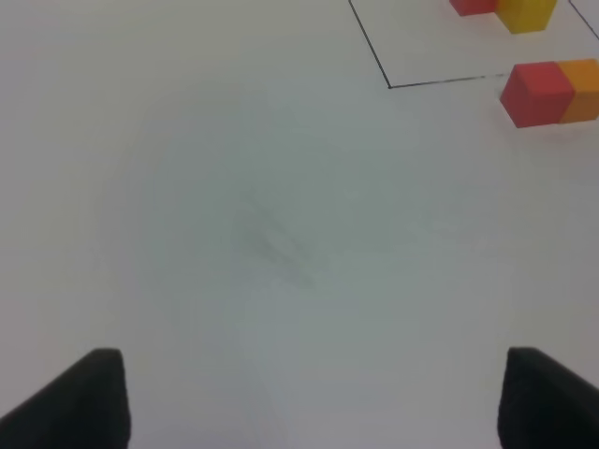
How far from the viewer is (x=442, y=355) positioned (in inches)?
11.62

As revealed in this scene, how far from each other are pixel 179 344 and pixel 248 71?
0.221m

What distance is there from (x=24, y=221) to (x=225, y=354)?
14.4 centimetres

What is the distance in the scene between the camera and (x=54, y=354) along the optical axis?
0.923 ft

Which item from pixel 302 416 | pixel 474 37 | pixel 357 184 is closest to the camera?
pixel 302 416

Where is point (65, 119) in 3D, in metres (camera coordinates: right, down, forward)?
(-0.158, -0.072, 0.380)

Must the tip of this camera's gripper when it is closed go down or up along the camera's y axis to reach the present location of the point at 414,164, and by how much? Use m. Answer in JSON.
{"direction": "up", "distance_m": 0.072}

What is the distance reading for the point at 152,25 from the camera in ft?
1.457

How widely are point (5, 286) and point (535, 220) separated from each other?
30.9 centimetres

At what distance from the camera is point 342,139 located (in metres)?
0.385

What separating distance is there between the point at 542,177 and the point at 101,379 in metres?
0.338

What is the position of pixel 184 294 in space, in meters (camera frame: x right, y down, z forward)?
(-0.064, 0.035, 0.305)

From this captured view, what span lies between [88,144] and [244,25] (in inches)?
6.47

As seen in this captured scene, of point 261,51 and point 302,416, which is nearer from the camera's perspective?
point 302,416

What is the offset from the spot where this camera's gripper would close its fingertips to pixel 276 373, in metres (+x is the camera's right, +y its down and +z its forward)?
(-0.017, 0.042, 0.158)

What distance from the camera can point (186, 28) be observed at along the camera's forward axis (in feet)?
1.461

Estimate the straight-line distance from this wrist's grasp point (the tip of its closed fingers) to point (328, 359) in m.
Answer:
0.169

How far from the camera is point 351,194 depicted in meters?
0.355

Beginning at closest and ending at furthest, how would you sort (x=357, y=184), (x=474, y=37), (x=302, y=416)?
(x=302, y=416)
(x=357, y=184)
(x=474, y=37)

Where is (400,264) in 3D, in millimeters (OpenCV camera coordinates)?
(55, 21, 326)

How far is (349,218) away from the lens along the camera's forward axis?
0.344 metres

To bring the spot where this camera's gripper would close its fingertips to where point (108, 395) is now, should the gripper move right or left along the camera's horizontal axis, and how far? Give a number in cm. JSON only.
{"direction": "left", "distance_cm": 4.2}

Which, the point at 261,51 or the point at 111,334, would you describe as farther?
the point at 261,51

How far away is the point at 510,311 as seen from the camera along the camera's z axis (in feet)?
1.035

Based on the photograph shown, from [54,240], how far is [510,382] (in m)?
0.276

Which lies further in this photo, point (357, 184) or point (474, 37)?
point (474, 37)

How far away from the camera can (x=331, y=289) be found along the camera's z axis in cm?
31.2
